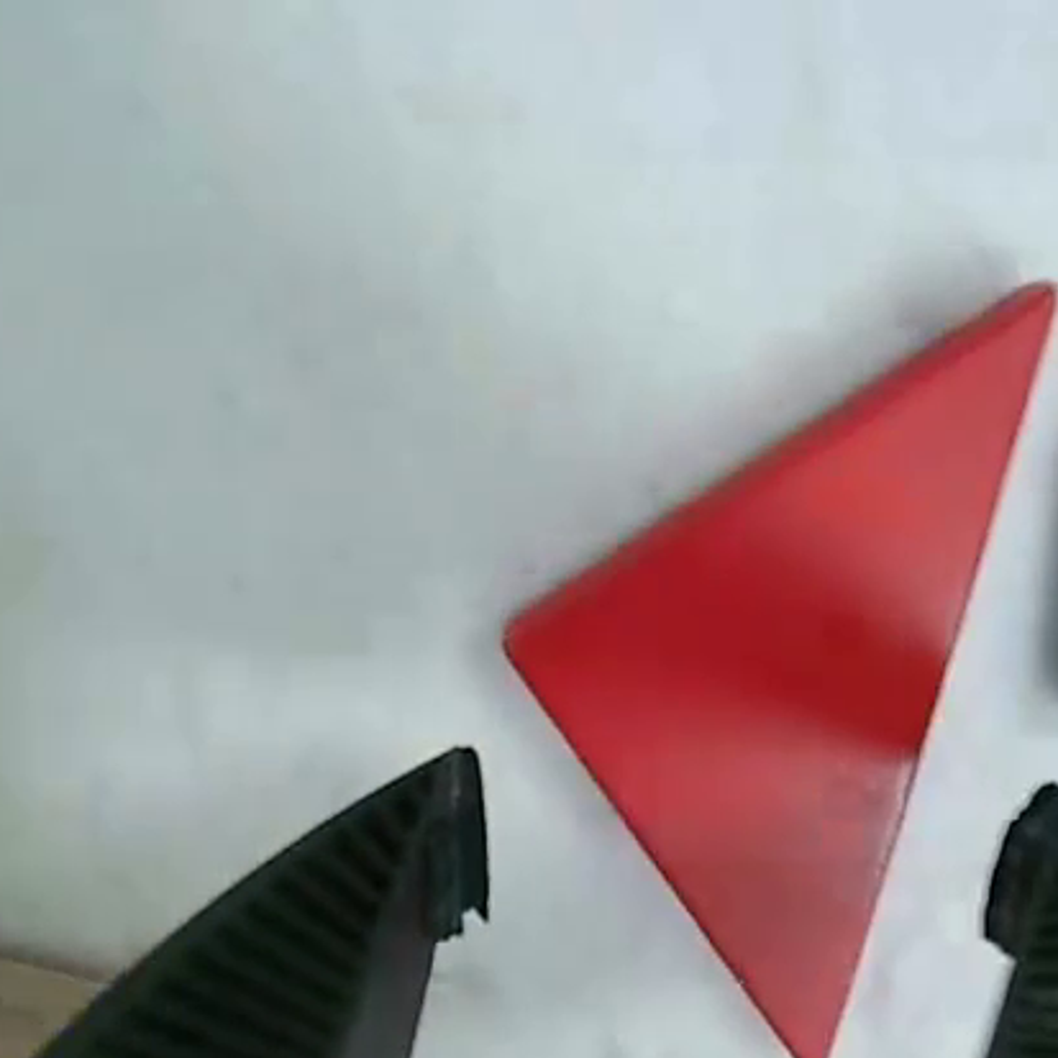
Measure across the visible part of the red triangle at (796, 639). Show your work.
Real size ≈ 5.1 cm
Endpoints: (579, 574), (942, 683)
Size in pixels = √((942 − 579)² + (683 − 574)²) = 379 px
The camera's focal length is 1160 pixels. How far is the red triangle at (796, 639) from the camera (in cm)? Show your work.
Distance = focal length × real size / size in pixels = 1160 × 5.1 / 379 = 15.6 cm
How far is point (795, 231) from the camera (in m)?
0.140
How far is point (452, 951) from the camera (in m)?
0.173
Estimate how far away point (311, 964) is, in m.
0.095
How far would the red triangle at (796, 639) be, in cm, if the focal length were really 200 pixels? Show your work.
Distance = focal length × real size / size in pixels = 200 × 5.1 / 379 = 2.7 cm
